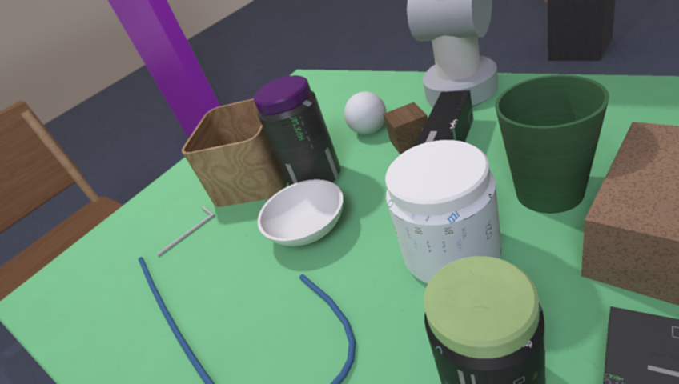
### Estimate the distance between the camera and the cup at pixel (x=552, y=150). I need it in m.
0.353

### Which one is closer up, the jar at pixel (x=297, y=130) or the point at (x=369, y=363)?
point at (x=369, y=363)

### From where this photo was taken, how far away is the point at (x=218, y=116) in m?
0.614

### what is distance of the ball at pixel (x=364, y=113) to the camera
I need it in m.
0.567

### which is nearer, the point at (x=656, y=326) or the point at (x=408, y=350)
point at (x=656, y=326)

